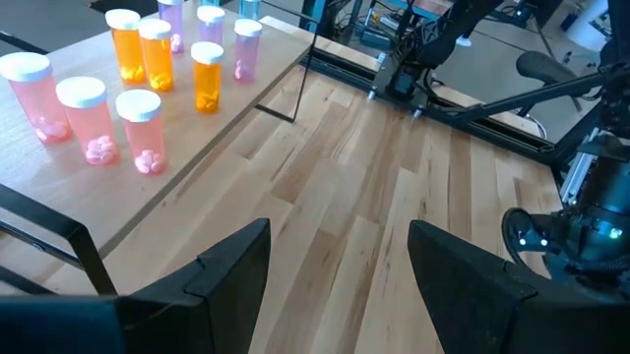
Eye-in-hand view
Estimate how far the pale red bottle at column 139, row 102 sits to the left or right of the gripper tips. Answer in centimetres.
12.6 left
How far forward must the end effector still travel before its fingertips draw level with the pale red bottle at column 139, row 102, in centimetres? Just the number.
11.4
left or right to line up w/ the pale pink bottle at column 82, row 92?
left
